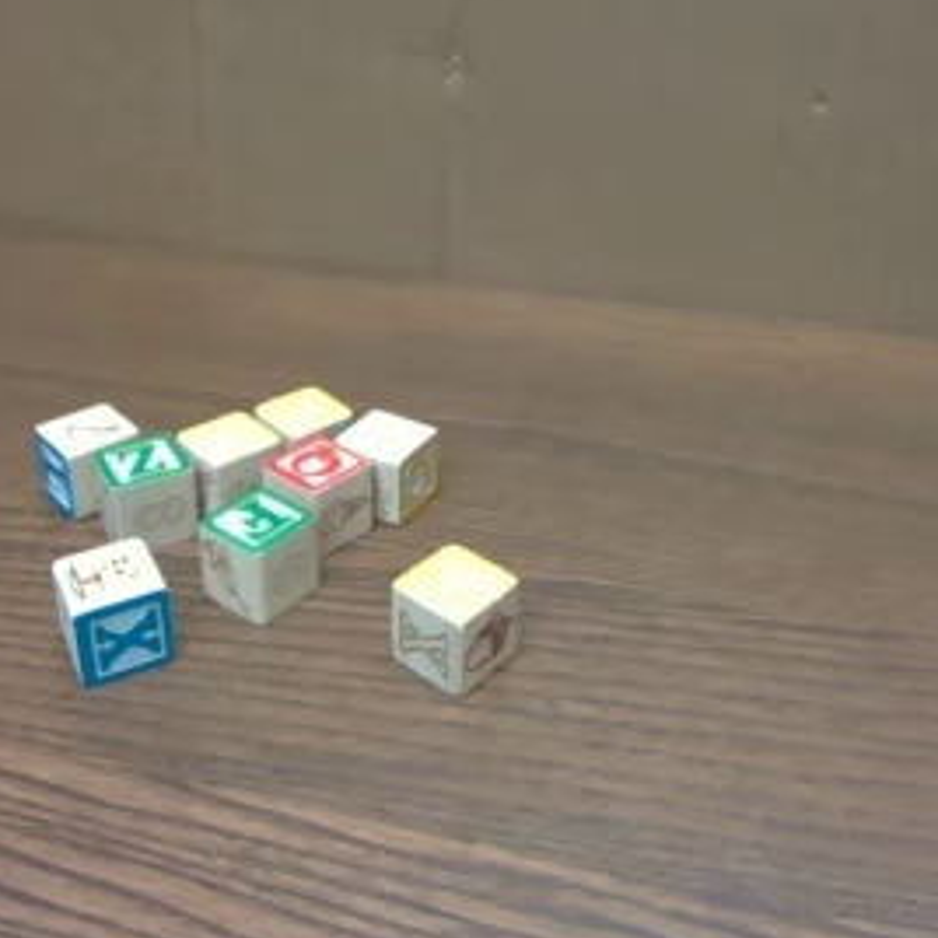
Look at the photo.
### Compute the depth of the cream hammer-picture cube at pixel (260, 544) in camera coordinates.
37.6 cm

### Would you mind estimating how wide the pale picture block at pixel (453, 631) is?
4.0 cm

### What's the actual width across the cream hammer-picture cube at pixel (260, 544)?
3.8 cm

